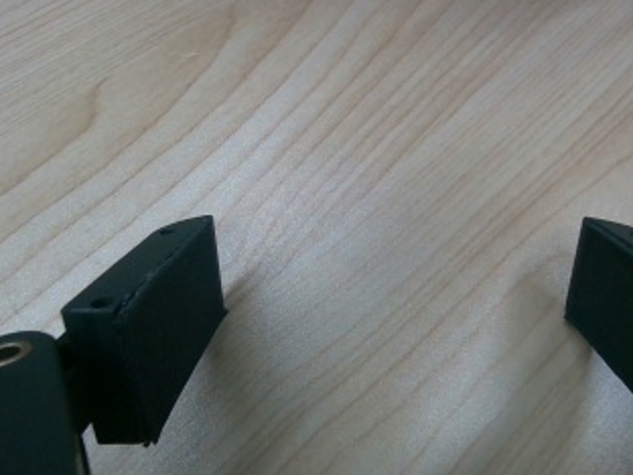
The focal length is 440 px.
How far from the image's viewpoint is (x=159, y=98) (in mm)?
137

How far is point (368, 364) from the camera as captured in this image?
0.318 feet

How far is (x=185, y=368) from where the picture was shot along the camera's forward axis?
79 mm

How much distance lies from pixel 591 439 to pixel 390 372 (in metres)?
0.044

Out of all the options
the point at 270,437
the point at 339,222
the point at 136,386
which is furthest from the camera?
the point at 339,222

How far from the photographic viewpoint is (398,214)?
0.113m

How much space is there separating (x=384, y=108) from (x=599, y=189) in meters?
0.064

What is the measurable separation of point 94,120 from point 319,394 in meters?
0.102

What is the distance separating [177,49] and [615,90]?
0.455 ft

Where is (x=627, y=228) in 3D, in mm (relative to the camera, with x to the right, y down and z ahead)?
(60, -2, 80)

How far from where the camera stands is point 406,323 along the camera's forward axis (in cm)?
10.0

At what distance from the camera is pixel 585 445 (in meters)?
0.085

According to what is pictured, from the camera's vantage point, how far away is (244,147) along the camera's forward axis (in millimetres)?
126

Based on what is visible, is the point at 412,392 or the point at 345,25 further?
the point at 345,25

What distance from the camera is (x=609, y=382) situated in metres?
0.090

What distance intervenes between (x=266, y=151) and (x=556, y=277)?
0.272 feet

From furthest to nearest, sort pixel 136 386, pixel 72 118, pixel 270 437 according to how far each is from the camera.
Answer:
pixel 72 118 > pixel 270 437 > pixel 136 386

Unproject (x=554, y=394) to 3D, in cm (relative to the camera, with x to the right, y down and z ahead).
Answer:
(5.2, 3.4, 9.0)

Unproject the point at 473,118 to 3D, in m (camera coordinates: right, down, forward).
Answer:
(0.046, -0.035, 0.125)

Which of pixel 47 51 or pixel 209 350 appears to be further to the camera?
pixel 47 51

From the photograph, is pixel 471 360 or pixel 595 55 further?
pixel 595 55

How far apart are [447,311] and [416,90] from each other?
0.228ft

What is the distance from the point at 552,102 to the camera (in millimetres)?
126
